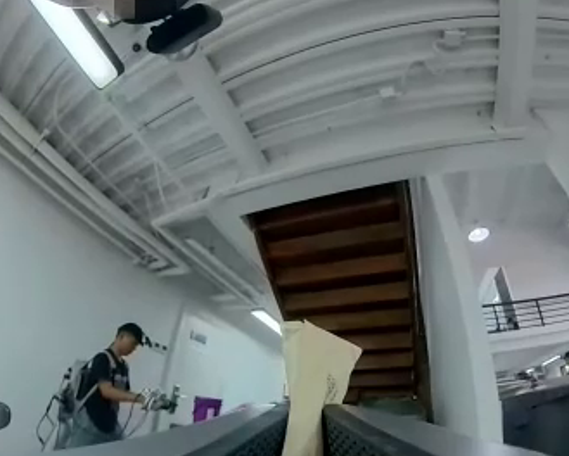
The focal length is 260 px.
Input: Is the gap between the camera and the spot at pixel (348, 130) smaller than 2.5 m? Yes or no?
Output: Yes
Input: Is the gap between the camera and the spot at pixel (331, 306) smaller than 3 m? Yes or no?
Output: Yes
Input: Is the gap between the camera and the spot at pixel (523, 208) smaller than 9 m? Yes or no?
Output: Yes
